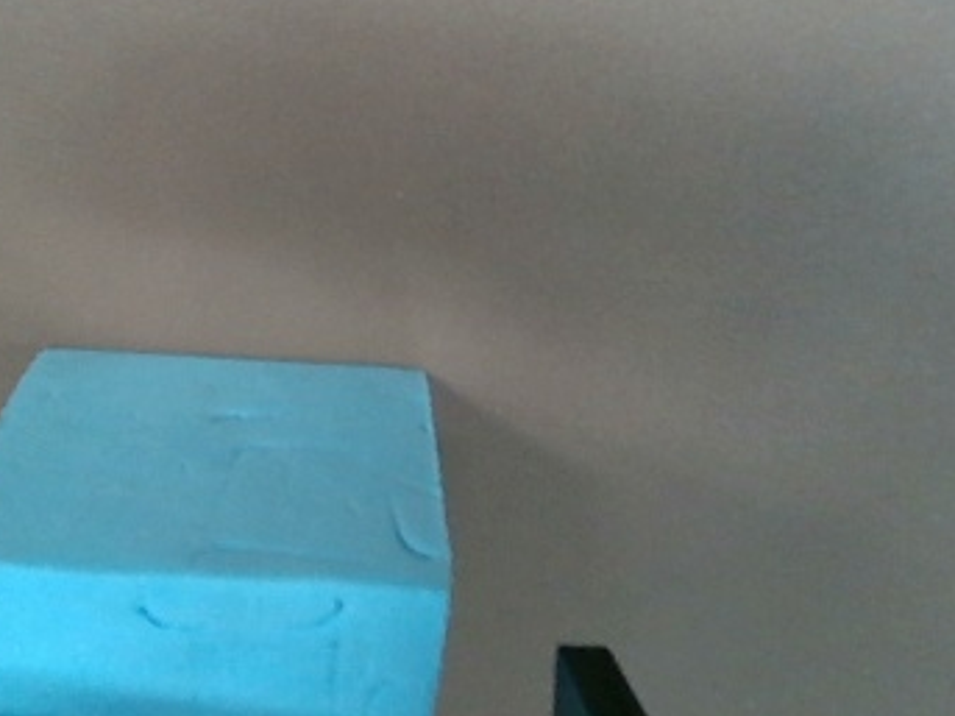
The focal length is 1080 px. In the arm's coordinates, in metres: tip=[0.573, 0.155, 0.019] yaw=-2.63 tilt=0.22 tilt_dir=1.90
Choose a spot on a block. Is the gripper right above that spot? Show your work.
Block: at (193, 664)
Going straight down, the gripper lands at: (250, 669)
Offset right in the image ≈ -0.003 m
Offset up in the image ≈ 0.030 m
Image right, in the arm's axes = (cos(yaw), sin(yaw)) = (cos(-2.63), sin(-2.63)) = (-0.872, -0.490)
Image up, in the arm's axes = (-sin(yaw), cos(yaw)) = (0.490, -0.872)
Move = offset right × image right + offset up × image up = -0.003 × (-0.872, -0.490) + 0.030 × (0.490, -0.872) = (0.017, -0.025) m
Target = tip + move = (0.573, 0.155) + (0.017, -0.025) = (0.590, 0.130) m
Length of the move = √(0.017² + (-0.025)²) = 0.030 m
Lined up (within 0.02 m)? 0.030 ≥ 0.02, so no
